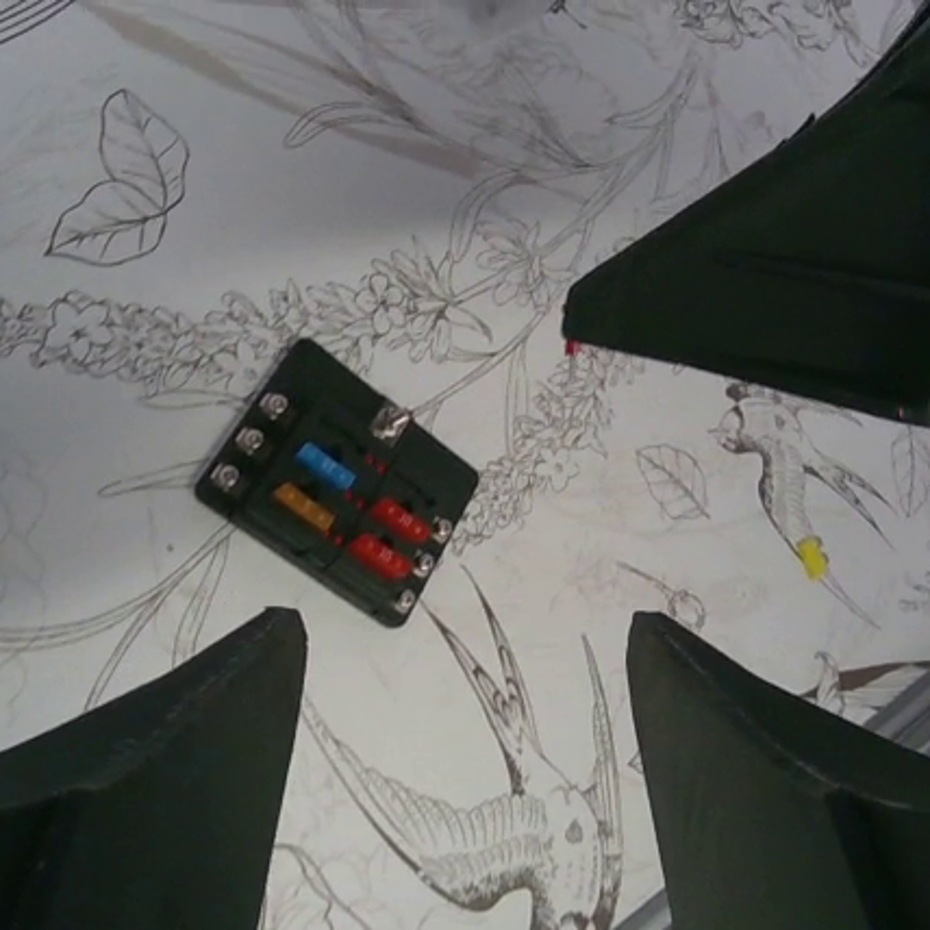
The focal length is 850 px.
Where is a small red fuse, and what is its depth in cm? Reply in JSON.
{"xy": [390, 511], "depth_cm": 27.6}
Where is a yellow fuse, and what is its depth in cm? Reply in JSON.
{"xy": [287, 494], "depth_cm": 26.0}
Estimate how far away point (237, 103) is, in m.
0.302
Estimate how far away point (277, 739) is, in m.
0.121
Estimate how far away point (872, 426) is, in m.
0.479
